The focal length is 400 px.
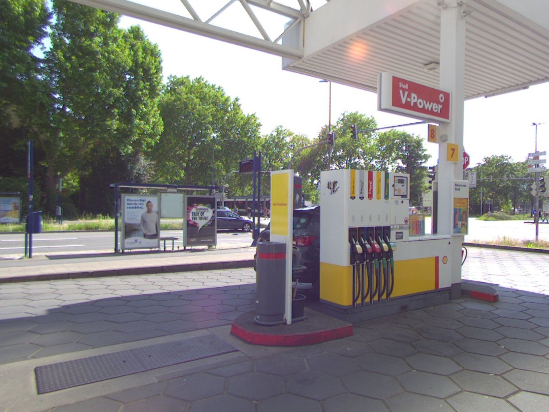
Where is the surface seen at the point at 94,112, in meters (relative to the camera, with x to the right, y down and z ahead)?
(-15.86, -7.91, 34.99)

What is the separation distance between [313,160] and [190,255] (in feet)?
211

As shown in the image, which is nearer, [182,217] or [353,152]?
[182,217]

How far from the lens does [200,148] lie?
54370mm

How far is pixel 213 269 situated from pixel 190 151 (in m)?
52.6

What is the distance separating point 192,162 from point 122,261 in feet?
166

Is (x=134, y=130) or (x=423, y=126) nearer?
(x=423, y=126)

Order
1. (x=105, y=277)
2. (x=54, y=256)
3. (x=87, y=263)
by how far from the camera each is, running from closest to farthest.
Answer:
1. (x=105, y=277)
2. (x=87, y=263)
3. (x=54, y=256)

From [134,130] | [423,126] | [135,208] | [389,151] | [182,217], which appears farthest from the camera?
[389,151]

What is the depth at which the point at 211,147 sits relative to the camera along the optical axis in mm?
54054

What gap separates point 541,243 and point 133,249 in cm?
1500

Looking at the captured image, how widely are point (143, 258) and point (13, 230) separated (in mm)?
14104

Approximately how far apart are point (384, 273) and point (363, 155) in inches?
2592

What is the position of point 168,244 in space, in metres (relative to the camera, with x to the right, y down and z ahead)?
(-4.30, 1.51, 15.99)

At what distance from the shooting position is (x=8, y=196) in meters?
29.9

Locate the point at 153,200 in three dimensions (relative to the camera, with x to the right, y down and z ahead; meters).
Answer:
(-4.32, -0.19, 14.21)

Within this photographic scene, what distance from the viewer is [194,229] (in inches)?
595

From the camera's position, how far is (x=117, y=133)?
121 ft

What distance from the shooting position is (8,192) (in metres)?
34.1

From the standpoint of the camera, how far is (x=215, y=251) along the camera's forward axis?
13397 millimetres

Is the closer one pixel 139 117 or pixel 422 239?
pixel 422 239

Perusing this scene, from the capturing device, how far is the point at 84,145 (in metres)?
40.8

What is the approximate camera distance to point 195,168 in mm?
60563
